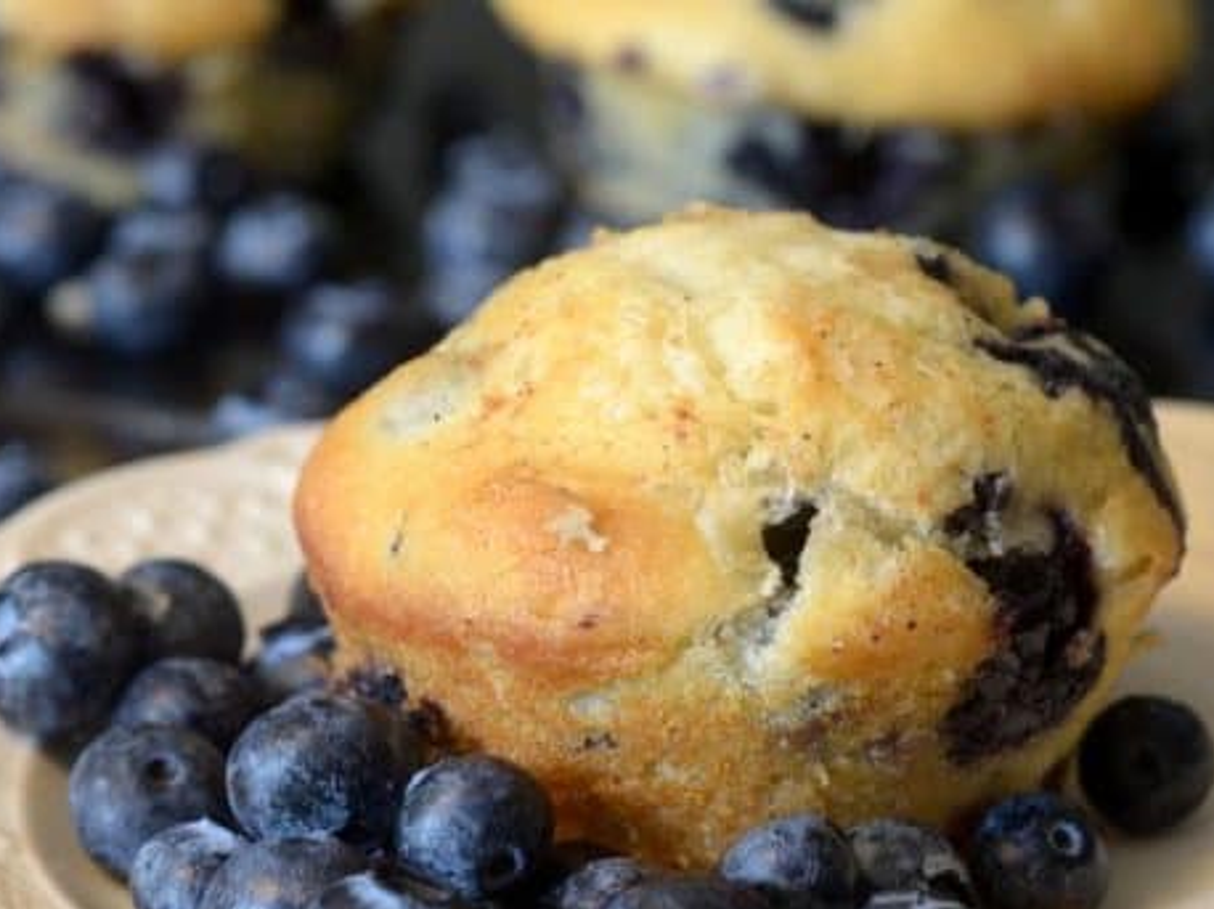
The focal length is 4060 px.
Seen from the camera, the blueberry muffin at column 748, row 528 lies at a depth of 31 centimetres.
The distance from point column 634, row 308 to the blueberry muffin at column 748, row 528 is 2 centimetres.
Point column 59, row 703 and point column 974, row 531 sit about 8 centimetres from each other.
